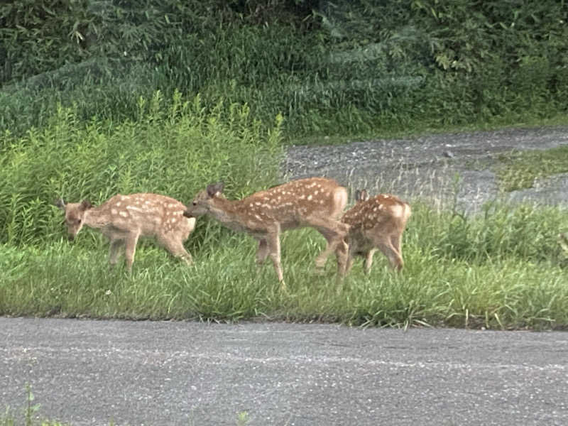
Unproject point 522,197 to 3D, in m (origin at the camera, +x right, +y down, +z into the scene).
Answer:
(3.06, -0.20, 12.09)

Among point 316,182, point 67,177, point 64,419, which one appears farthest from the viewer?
point 67,177

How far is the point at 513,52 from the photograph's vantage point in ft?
64.9

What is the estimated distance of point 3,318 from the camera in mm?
7957

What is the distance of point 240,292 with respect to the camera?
7.92m

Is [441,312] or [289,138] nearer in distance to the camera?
[441,312]

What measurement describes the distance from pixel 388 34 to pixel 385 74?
0.93 metres

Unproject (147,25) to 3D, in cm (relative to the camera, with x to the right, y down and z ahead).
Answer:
(-278, -382, 1916)

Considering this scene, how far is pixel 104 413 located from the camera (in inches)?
213

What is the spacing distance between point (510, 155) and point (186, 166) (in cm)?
647

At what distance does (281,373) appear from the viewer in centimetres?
614

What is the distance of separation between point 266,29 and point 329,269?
455 inches

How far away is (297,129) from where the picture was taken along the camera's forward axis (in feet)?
59.4

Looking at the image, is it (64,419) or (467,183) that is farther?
(467,183)

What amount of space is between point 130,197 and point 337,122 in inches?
368

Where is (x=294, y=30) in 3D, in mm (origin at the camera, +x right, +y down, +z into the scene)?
(213, -3783, 19484)

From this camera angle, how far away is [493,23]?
64.4 feet

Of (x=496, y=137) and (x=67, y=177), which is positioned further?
(x=496, y=137)

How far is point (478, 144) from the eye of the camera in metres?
17.0

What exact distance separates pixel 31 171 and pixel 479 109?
10.8m

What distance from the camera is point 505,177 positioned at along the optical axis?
13766 millimetres

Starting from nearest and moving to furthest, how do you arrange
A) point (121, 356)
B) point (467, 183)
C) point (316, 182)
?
point (121, 356), point (316, 182), point (467, 183)

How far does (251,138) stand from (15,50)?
7.62 meters
